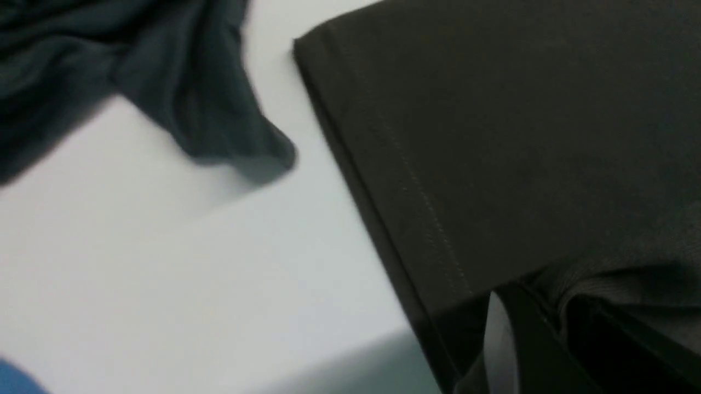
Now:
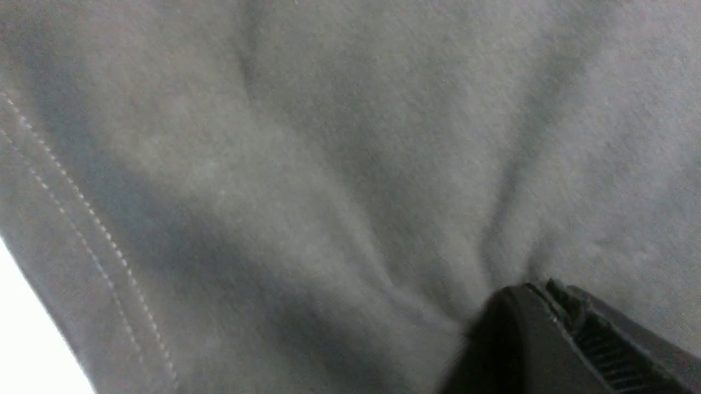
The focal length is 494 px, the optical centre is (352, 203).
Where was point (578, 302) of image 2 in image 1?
on the gripper
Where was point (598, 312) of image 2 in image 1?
on the gripper
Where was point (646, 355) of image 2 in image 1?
on the gripper
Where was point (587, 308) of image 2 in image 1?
on the gripper
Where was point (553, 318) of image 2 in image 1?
on the gripper
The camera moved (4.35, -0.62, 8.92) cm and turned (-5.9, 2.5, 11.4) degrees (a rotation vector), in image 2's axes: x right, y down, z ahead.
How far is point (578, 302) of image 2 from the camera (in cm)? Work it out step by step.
Same point in image 1: it moves with the camera, so can't triangulate
Estimated depth ≈ 10.6 cm
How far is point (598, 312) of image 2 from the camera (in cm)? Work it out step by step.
Same point in image 1: it moves with the camera, so can't triangulate
Estimated depth ≈ 10.4 cm
